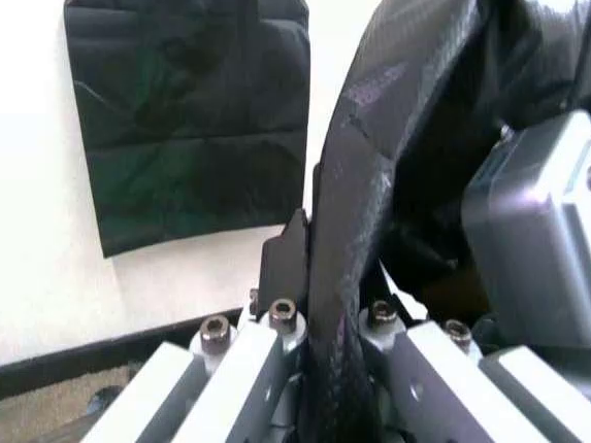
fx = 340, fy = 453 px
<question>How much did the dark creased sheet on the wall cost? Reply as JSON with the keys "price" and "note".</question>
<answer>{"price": null, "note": "The photo can't show what the sheet cost."}</answer>
<question>distance between point 71,181 and the garbage bag @ 353,208?</question>
<answer>0.478m</answer>
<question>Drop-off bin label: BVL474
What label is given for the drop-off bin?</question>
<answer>BVL474</answer>
<question>What is the depth value of the garbage bag @ 353,208?</question>
<answer>0.088m</answer>
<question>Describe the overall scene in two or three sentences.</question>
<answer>A gripper with pale, bolted fingers is close to some shiny, wrinkled black material in the foreground. Behind it, a dark creased sheet is on a pale wall with a dark strip along its base. A rounded grey metallic object is on the right, and a bit of brownish floor shows at the lower left.</answer>
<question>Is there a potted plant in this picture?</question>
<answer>No, there is no potted plant in the picture.</answer>
<question>How much further from the lens than point 347,135 is point 5,71?</question>
<answer>0.272m</answer>
